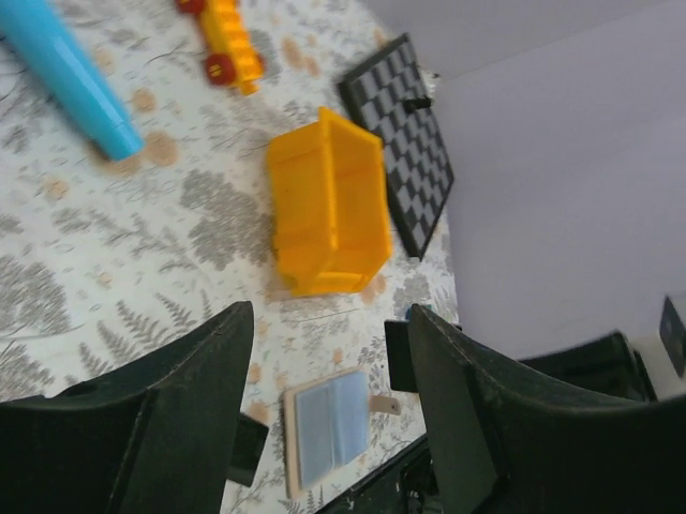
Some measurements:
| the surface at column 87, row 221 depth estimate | 283 millimetres. |
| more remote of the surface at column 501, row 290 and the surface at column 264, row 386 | The surface at column 501, row 290. |
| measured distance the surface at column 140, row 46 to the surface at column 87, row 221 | 155 millimetres. |
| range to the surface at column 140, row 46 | 335 millimetres. |
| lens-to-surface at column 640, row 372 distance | 283 millimetres. |
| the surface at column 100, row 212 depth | 291 millimetres. |
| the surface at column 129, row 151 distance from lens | 290 millimetres. |
